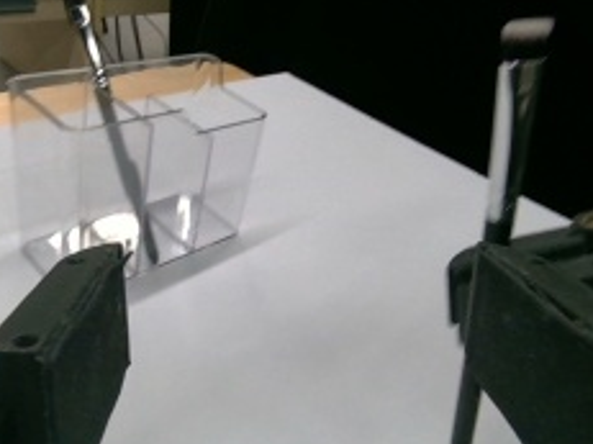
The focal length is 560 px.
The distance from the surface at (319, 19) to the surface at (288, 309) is 1.09 meters.
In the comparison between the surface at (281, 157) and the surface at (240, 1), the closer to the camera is the surface at (281, 157).
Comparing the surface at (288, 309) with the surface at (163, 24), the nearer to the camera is the surface at (288, 309).
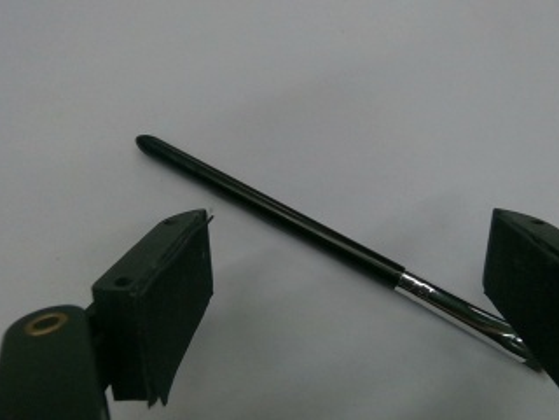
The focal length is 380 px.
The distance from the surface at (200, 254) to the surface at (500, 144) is 0.11 meters.
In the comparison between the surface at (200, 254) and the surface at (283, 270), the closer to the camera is the surface at (200, 254).
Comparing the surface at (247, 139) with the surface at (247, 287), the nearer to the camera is the surface at (247, 287).
